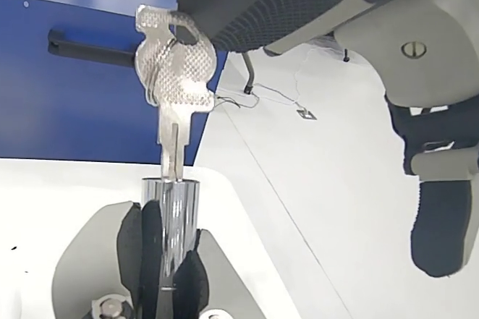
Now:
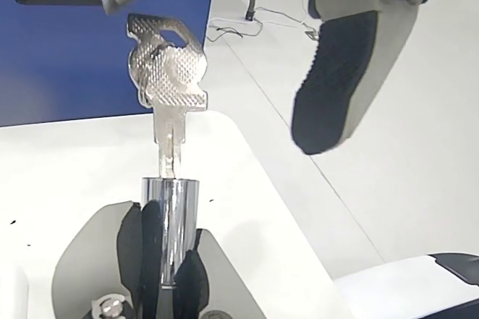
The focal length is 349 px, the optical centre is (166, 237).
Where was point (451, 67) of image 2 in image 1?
hidden
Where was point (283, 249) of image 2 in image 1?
[268, 304]
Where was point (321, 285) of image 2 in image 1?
out of view
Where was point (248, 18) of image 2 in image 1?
[246, 91]
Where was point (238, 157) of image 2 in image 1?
[232, 214]
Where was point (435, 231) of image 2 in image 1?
[408, 307]
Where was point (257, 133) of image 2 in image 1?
[246, 195]
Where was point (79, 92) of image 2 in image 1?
[91, 137]
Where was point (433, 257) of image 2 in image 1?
out of view
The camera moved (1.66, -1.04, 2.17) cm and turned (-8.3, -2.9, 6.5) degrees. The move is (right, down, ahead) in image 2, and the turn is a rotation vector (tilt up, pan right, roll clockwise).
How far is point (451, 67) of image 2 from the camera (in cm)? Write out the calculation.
Same point in image 1: hidden, so can't triangulate
Depth ≈ 215.4 cm
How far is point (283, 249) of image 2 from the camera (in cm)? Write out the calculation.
Same point in image 1: (268, 304)
Lens distortion: small
Corrected for the turn = (268, 304) rotated by (8.3, 2.9, -6.5) degrees = (290, 240)
Shift in y = 240 − 249 = -9 px, too small to triangulate
Depth ≈ 43.1 cm
